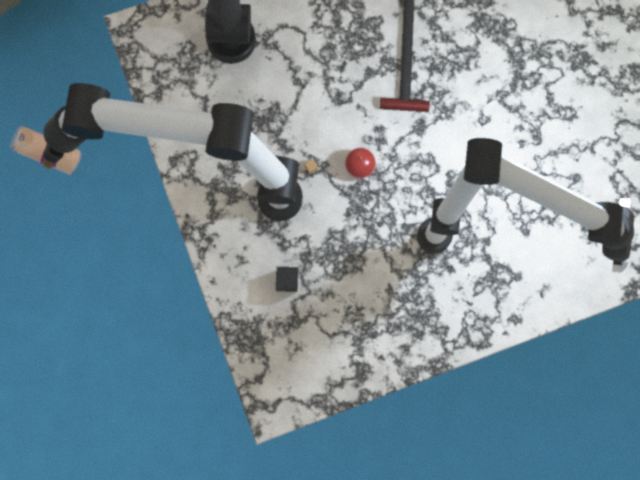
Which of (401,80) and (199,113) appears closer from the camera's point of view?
(199,113)

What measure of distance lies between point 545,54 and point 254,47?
665 mm

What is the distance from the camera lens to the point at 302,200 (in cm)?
220.7

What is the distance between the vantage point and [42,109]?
115.50 inches

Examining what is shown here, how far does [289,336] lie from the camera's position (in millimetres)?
2168

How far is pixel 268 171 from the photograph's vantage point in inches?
76.53

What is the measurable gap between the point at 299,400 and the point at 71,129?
0.743 m

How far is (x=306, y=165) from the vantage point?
2225 millimetres

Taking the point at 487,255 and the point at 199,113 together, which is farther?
the point at 487,255

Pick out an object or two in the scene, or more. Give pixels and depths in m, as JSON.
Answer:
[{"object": "hammer", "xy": [406, 69], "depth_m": 2.272}]

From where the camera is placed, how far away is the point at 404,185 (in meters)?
2.242

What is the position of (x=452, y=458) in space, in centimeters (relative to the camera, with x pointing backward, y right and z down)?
(-274.9, 36.0, 59.4)

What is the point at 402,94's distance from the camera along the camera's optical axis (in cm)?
226.2

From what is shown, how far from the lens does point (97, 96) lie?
182.9cm

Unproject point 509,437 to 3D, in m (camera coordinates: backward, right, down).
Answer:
(-2.764, 0.518, 0.540)

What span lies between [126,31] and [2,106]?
79.5 centimetres

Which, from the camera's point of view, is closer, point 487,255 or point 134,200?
point 487,255

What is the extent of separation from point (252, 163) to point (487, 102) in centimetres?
66.9
